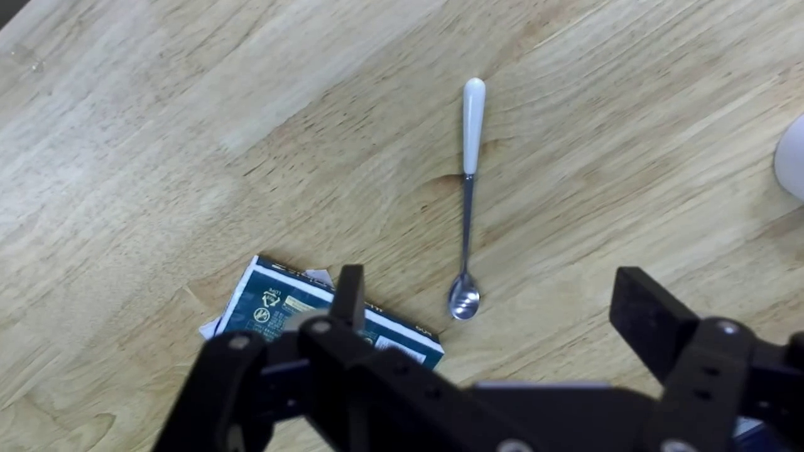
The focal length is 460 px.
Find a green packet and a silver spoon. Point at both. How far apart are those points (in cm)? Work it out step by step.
Green packet: pixel (277, 292), depth ≈ 32.7 cm
Silver spoon: pixel (465, 295), depth ≈ 34.5 cm
Offset in the image plane ≈ 13.5 cm
Depth offset = 34.5 - 32.7 = 1.8 cm
Straight-line distance = sqrt(offset in the image plane^2 + depth offset^2) = sqrt(13.5^2 + 1.8^2) = 13.6 cm
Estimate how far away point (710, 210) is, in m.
0.329
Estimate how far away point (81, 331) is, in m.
0.370
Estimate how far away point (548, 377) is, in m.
0.394
